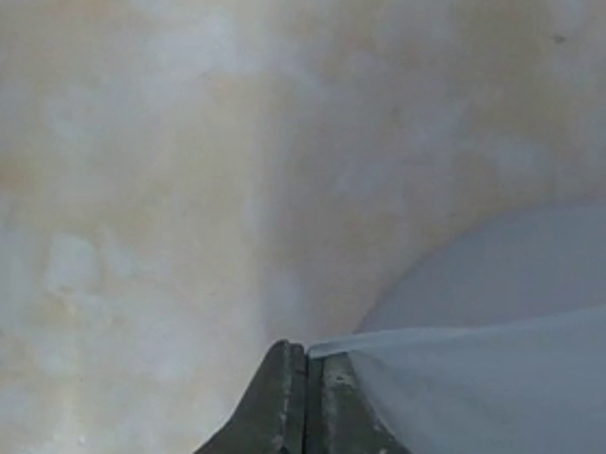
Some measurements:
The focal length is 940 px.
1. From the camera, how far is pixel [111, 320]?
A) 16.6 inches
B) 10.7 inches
B
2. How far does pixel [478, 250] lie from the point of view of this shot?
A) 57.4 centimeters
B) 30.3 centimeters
B
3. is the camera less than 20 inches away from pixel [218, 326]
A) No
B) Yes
B
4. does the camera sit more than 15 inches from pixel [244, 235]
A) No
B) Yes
A
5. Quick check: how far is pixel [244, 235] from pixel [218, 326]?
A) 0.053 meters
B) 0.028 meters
B
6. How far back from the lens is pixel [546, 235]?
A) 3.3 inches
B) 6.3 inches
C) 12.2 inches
C
